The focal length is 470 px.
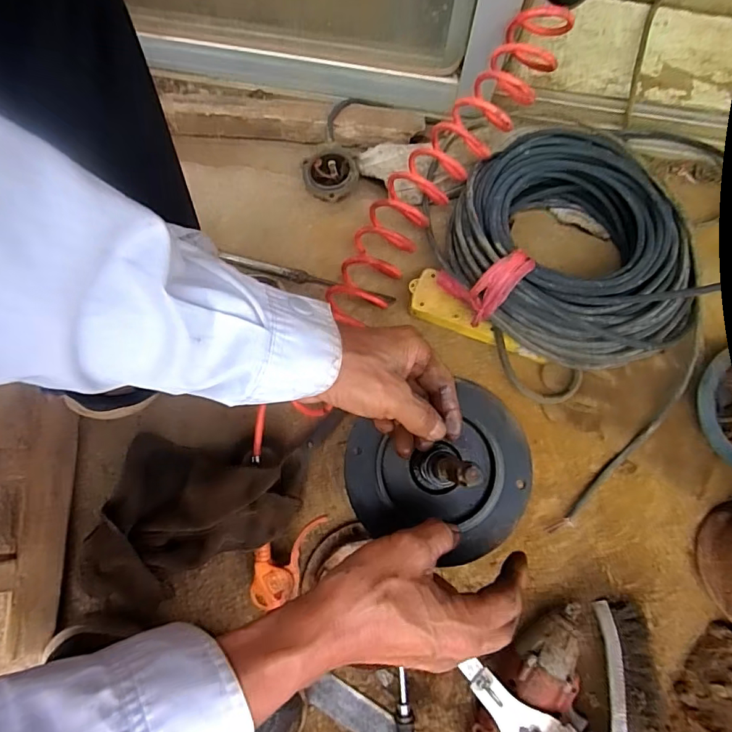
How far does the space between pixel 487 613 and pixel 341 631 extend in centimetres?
8.5

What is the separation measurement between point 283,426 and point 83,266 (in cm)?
38.9

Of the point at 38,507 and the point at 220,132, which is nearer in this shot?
the point at 38,507

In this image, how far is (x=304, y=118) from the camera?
656 mm

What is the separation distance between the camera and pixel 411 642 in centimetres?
26.5

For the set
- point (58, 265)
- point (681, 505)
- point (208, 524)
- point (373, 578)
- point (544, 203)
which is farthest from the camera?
point (544, 203)

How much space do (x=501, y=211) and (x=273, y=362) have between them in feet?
1.22

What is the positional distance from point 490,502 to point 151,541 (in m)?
0.38

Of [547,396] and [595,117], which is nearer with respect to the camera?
[547,396]

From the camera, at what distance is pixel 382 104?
27.10 inches

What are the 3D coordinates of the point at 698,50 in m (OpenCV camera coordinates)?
(0.516, -0.489, 0.736)

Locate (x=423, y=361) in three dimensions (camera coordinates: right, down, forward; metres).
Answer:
(0.041, -0.003, 0.341)

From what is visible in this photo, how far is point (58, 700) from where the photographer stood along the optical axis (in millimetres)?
227

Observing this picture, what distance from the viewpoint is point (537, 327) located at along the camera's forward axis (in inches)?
20.23

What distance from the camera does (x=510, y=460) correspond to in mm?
381

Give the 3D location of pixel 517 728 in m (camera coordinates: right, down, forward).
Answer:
(0.148, 0.354, 0.464)

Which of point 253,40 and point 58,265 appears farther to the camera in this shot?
point 253,40

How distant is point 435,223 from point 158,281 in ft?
1.53

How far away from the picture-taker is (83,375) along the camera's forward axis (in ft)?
0.80

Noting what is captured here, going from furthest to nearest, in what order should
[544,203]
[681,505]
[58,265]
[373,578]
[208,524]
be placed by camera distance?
[544,203], [681,505], [208,524], [373,578], [58,265]

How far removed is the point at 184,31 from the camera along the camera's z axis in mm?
667

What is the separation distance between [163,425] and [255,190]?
0.33 meters

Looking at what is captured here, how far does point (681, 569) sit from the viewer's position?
1.799 ft
